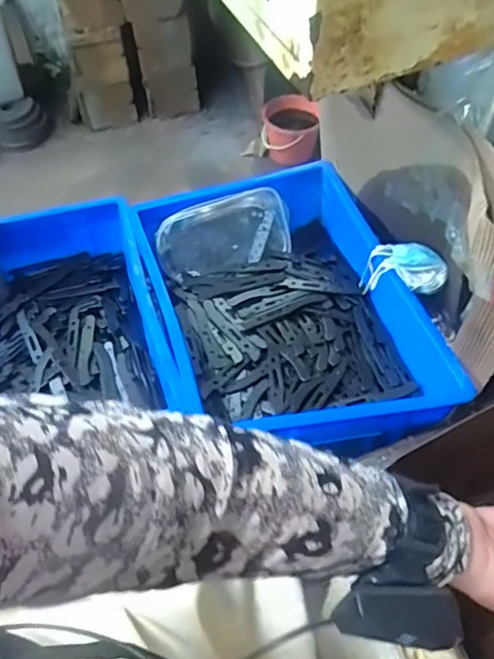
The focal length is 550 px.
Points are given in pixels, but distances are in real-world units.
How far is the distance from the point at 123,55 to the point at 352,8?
6.314ft

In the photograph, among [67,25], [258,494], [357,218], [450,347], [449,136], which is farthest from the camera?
[67,25]

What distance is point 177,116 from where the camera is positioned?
7.509 feet

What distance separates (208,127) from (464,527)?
214.8 cm

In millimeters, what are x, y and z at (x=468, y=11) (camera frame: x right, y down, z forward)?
(174, -252, 455)

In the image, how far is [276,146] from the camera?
2.101m

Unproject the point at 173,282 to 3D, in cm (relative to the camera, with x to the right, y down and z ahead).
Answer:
(-10.7, -6.8, 79.9)

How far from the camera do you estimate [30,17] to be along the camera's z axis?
7.202 ft

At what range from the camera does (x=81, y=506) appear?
0.202m

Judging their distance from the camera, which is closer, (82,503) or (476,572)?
(82,503)

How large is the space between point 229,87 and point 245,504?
2173 millimetres

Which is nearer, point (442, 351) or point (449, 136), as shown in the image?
point (449, 136)

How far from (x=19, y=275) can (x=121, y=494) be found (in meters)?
0.699

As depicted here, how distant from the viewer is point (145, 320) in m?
0.674

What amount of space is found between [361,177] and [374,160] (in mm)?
40

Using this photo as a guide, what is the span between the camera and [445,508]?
365 mm

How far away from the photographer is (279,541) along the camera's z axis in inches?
11.21

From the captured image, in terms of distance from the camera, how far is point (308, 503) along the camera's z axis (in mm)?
287

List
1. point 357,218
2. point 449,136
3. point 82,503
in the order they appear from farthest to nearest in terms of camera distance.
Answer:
point 357,218, point 449,136, point 82,503

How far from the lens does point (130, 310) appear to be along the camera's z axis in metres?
0.794

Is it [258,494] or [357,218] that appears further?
[357,218]

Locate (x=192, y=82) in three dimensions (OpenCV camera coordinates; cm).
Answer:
(-21.8, -97.6, 219.0)

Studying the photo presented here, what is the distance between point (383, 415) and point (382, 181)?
0.303m
